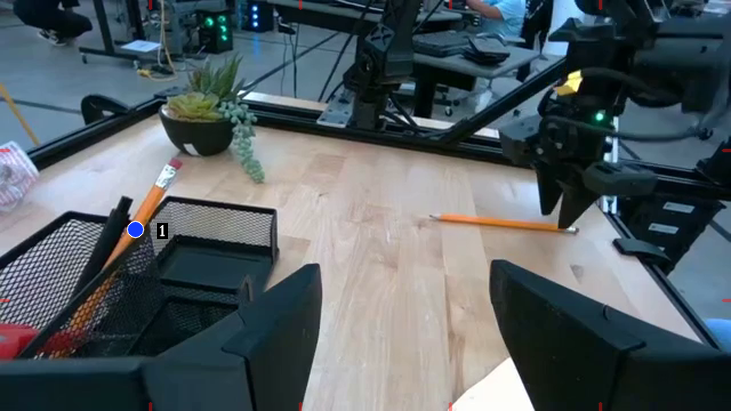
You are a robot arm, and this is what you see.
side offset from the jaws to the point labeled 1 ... left by 6 inches
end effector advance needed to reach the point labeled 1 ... 4 inches
